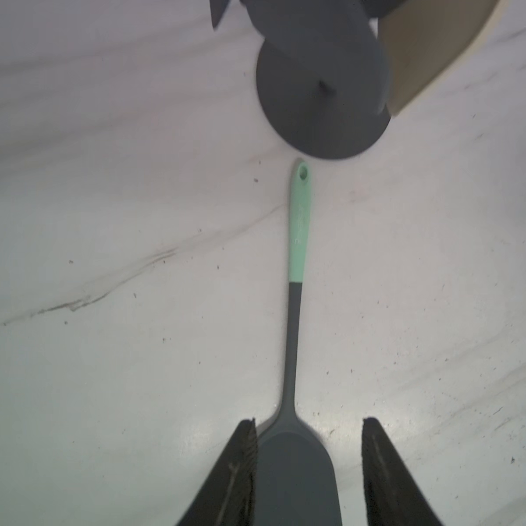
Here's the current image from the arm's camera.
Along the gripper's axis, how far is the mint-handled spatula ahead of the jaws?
Along where the gripper points, the separation between its tips and the mint-handled spatula is 90 mm.

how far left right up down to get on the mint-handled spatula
Aligning the claw with the mint-handled spatula in the end effector's frame takes 9 mm to the left and 179 mm down.

